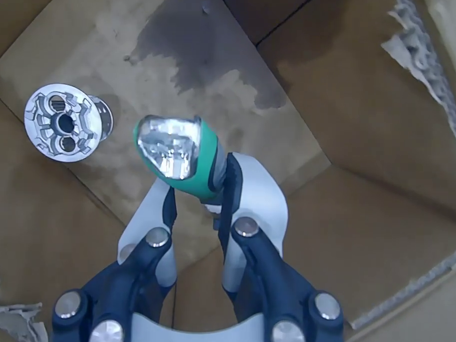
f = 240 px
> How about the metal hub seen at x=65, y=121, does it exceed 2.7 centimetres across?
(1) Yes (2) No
(1)
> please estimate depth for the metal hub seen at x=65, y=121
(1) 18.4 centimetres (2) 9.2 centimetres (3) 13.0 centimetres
(1)
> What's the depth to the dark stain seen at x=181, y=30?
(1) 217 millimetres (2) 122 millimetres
(1)
